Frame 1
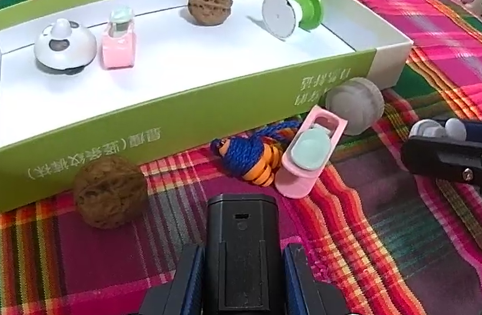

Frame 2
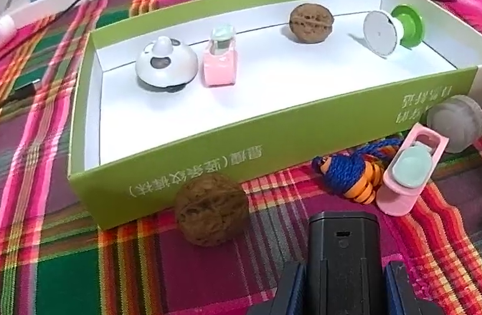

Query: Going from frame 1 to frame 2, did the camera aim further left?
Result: Yes
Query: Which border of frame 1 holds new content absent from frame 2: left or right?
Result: Right
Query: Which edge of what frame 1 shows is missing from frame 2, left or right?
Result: Right
